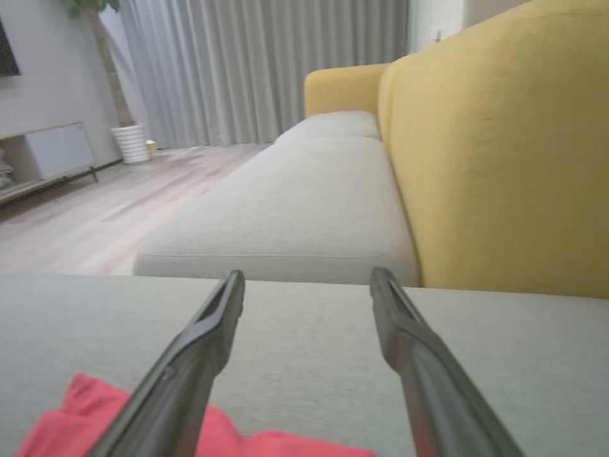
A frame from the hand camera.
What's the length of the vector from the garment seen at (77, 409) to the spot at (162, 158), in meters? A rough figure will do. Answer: About 3.57 meters.
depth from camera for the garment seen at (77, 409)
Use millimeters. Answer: About 193 millimeters.
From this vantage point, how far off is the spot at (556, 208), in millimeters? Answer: About 382 millimeters.
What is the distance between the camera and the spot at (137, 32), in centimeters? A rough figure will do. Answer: About 344 centimeters.
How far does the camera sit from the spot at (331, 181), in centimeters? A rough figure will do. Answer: About 81 centimeters.
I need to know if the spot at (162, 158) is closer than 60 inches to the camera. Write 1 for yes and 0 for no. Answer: 0
